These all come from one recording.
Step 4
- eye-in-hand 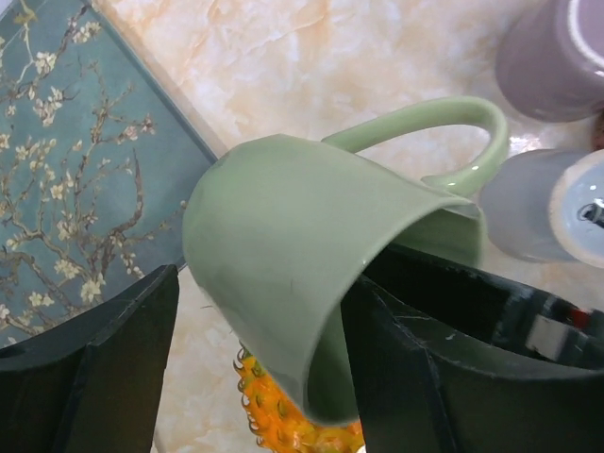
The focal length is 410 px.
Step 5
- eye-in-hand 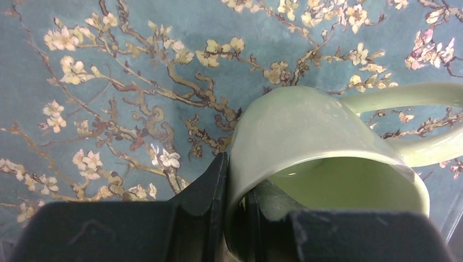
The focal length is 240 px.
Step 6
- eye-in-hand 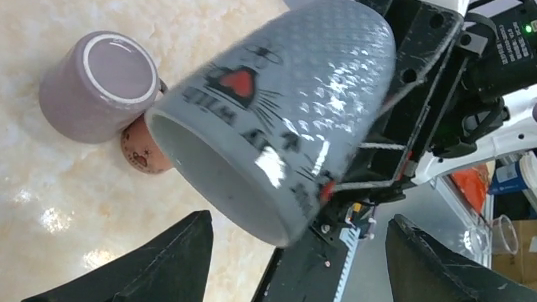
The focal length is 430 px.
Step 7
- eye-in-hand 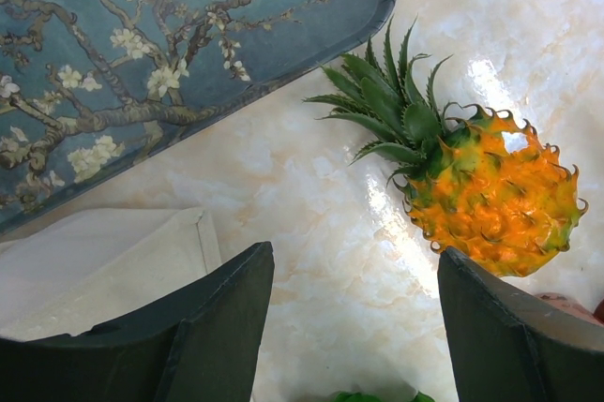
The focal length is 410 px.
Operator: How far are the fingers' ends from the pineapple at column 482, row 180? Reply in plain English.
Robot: The pineapple at column 482, row 180 lies roughly 11.7 cm from the fingertips.
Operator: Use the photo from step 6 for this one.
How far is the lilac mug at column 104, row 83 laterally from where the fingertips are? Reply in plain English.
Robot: The lateral offset of the lilac mug at column 104, row 83 from the gripper fingertips is 17.1 cm to the left.
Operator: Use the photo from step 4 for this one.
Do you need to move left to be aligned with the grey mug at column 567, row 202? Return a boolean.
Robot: false
